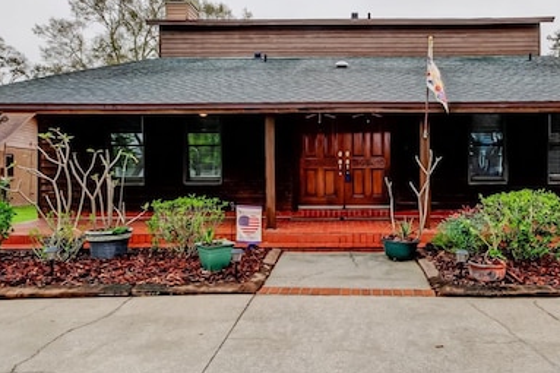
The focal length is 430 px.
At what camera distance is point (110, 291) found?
5.02 m

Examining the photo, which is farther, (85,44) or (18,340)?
(85,44)

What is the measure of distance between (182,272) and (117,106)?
330 cm

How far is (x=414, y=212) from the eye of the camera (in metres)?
8.21

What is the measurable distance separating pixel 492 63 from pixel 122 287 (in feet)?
30.2

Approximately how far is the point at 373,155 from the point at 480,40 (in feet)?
17.2

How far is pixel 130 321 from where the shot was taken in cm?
422

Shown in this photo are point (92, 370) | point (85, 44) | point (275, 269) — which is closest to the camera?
point (92, 370)

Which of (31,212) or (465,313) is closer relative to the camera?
(465,313)

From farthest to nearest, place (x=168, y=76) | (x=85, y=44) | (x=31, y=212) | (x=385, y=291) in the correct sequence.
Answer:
(x=85, y=44) > (x=31, y=212) > (x=168, y=76) > (x=385, y=291)

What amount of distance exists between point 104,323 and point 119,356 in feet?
2.61

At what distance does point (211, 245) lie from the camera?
5.50 metres

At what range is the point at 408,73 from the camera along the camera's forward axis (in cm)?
888

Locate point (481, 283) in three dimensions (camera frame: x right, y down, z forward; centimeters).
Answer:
(227, 108, 461)

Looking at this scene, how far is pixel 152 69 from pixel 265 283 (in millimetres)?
7176

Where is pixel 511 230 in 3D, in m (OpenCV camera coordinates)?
(2.84, 0.54, 4.94)

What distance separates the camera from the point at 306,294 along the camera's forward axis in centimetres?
471

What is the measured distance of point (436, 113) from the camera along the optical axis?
719cm

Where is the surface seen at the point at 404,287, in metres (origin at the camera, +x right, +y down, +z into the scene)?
(1.42, 1.13, 4.75)

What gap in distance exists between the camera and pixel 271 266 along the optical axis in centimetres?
581

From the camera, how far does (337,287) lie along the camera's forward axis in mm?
4895

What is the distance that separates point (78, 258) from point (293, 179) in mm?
3972
